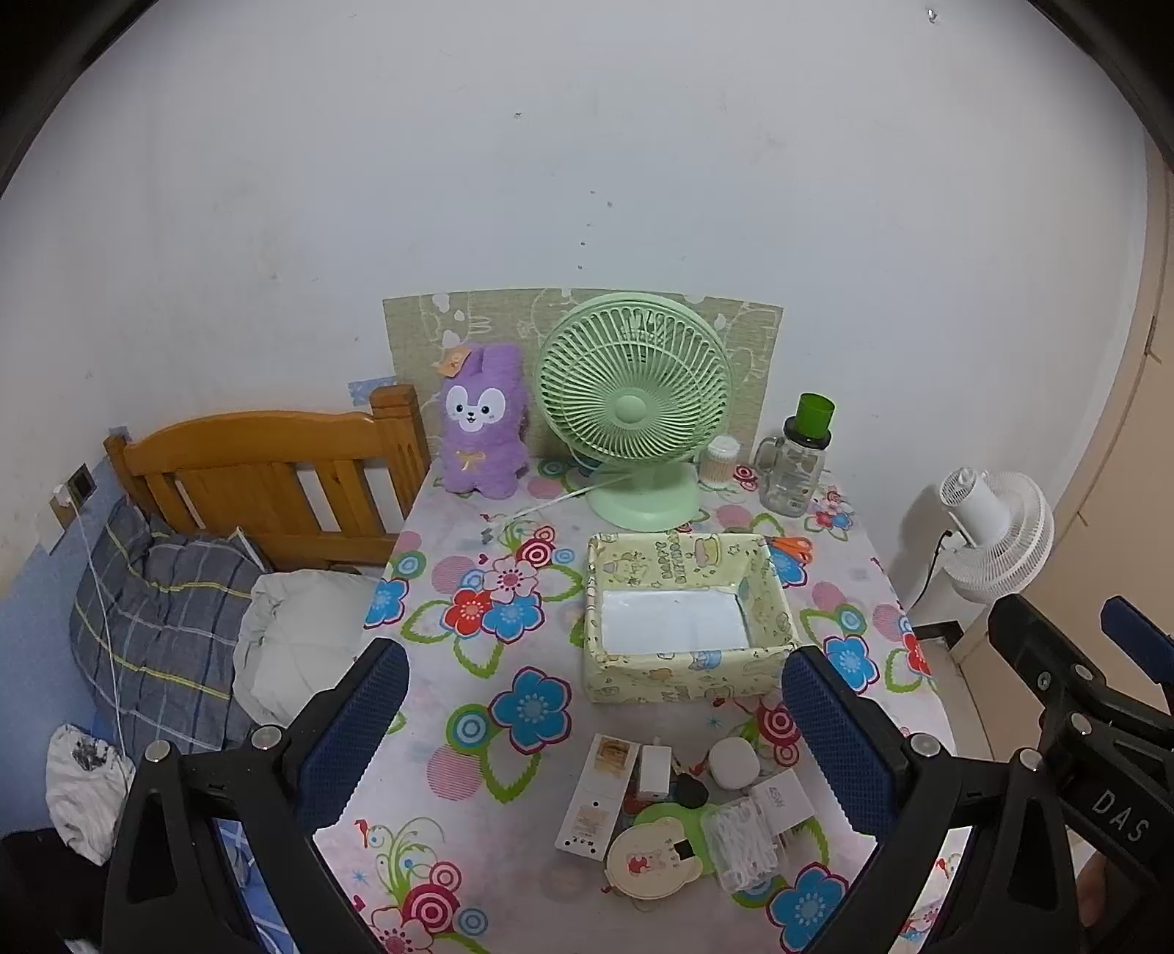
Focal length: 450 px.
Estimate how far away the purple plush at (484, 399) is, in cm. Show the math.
Real span ≈ 22.0 cm
Endpoints: (484, 346), (484, 495)
Span in the image = 495 - 346 = 149 px
Depth = focal length · real span / span in the image = 450 · 22.0 / 149 = 66.4 cm
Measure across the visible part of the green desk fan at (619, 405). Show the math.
Real span ≈ 20.8 cm
Endpoints: (535, 380), (714, 434)
Span in the image = √((714 - 535)² + (434 - 380)²) = 187 px
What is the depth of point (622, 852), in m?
0.302
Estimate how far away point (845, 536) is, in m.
0.620
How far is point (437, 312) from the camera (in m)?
0.587
